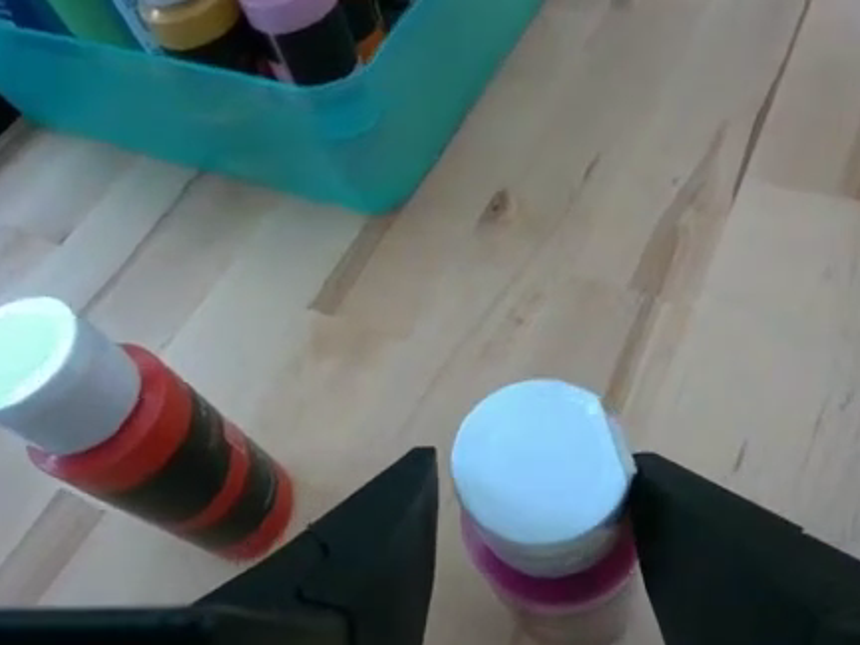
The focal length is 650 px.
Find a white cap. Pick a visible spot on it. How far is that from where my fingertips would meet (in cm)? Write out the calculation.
Where the fingertips would meet: pixel (535, 477), depth ≈ 11.0 cm
White cap: pixel (46, 377), depth ≈ 11.9 cm
Ahead = object depth - fingertip depth = 11.9 - 11.0 = 0.9 cm
Right of the fingertips ≈ -9.0 cm
Down from the fingertips ≈ -1.7 cm
Distance = √(ahead² + right² + down²) = √(0.9² + (-9.0)² + (-1.7)²) = 9.2 cm
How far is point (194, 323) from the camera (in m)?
0.249
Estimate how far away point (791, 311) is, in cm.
21.1
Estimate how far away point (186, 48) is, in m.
0.228
